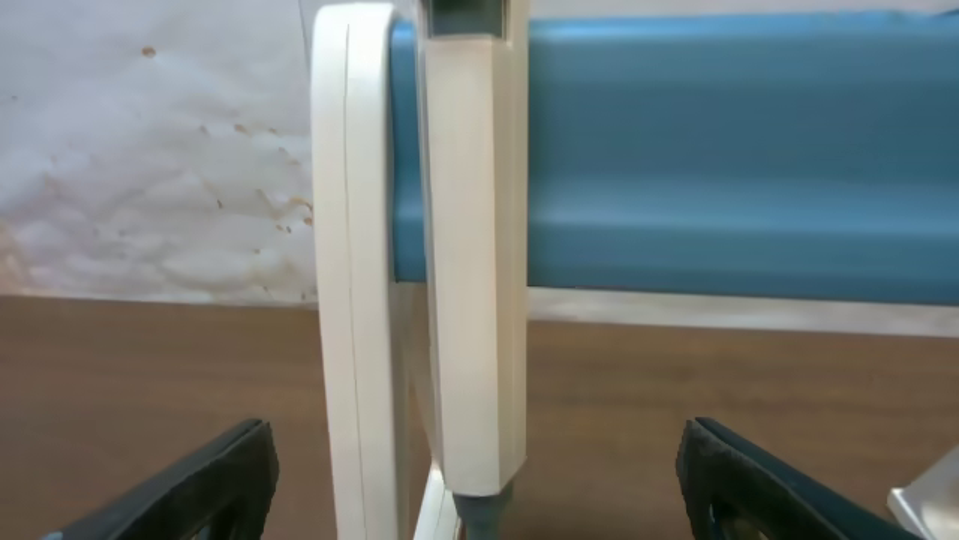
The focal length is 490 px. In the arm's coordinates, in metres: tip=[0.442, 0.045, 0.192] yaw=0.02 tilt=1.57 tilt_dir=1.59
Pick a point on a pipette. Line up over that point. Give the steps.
Pipette: at (471, 257)
Going straight down, the gripper lands at: (481, 510)
Gap right in the picture ≈ -0.002 m
Gap up in the picture ≈ 0.024 m
Picture right, in the arm's axes = (cos(yaw), sin(yaw)) = (cos(0.02), sin(0.02)) = (1.000, 0.020)
Picture up, in the arm's axes = (-sin(yaw), cos(yaw)) = (-0.020, 1.000)
Move = gap right × picture right + gap up × picture up = -0.002 × (1.000, 0.020) + 0.024 × (-0.020, 1.000) = (-0.002, 0.024) m
Goal = tip + move = (0.442, 0.045) + (-0.002, 0.024) = (0.440, 0.069) m
Length of the move = √((-0.002)² + 0.024²) = 0.024 m
Already lined up (within 0.02 m)? 0.024 ≥ 0.02, so no
